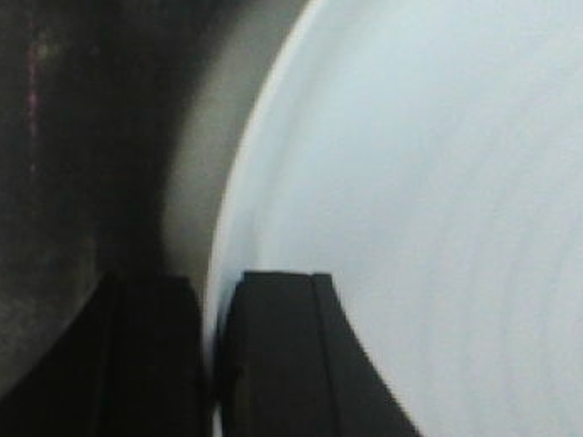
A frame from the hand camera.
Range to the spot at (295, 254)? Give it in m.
Somewhere near 0.138 metres.
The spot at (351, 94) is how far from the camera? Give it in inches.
Approximately 5.4 inches.
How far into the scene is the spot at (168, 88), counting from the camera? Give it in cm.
Its depth is about 13.8 centimetres.
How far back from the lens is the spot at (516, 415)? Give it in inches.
6.2 inches, roughly.
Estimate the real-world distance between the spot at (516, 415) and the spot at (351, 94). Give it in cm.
That's roughly 6.5 centimetres.
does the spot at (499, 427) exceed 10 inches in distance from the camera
No
